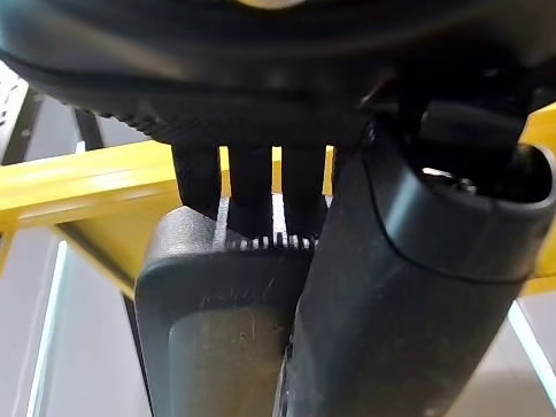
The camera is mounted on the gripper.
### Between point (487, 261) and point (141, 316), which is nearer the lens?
Point (487, 261)

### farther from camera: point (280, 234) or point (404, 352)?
Point (280, 234)

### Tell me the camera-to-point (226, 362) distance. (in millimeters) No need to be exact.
About 107mm

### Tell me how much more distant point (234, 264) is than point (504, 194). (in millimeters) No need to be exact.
About 36mm

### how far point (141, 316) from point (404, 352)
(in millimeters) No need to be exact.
About 74mm

